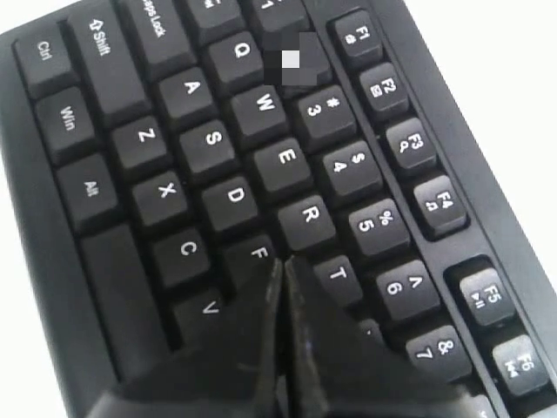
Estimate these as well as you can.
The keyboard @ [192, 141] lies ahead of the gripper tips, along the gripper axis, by 2.9 centimetres.
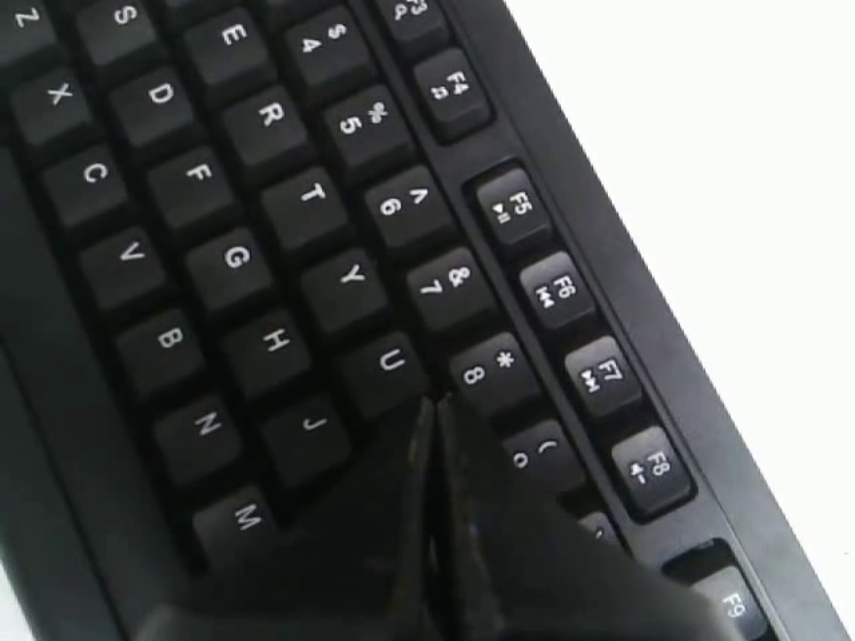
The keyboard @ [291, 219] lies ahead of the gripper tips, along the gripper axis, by 3.0 centimetres.
